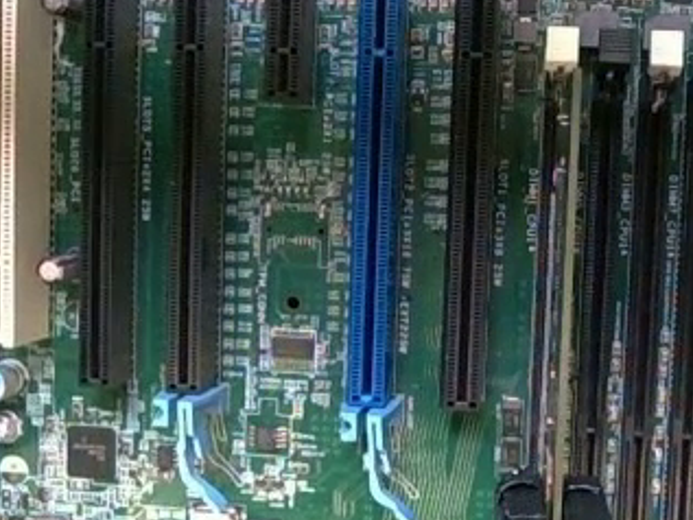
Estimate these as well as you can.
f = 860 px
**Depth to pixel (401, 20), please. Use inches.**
Roughly 7.3 inches.

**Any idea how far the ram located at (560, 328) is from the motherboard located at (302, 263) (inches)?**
2.4 inches or so.

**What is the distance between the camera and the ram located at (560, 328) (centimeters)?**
The ram located at (560, 328) sits about 18.1 centimeters away.

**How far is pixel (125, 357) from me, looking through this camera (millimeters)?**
The camera is 205 millimeters from pixel (125, 357).

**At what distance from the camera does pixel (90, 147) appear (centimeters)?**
Around 19.7 centimeters.

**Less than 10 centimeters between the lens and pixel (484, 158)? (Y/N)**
N

